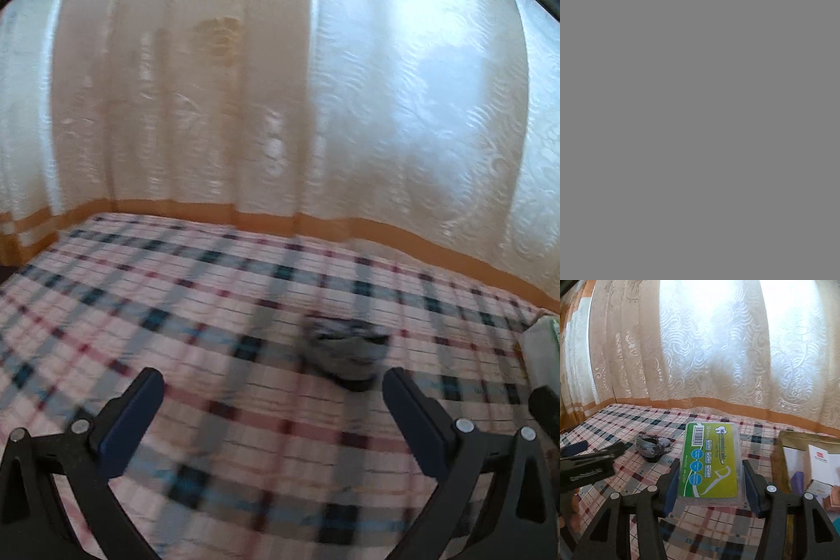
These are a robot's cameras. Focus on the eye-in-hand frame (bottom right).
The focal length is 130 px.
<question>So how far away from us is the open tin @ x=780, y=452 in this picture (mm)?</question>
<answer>about 157 millimeters</answer>
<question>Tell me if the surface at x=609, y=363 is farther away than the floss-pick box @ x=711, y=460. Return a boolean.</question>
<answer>true</answer>
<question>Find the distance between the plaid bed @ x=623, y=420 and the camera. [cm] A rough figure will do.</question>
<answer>about 36 centimeters</answer>
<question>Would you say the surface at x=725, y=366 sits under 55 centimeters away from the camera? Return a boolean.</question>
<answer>true</answer>
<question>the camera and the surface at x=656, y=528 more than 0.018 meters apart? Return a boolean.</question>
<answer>true</answer>
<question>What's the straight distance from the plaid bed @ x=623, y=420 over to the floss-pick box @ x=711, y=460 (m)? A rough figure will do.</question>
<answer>about 0.36 meters</answer>
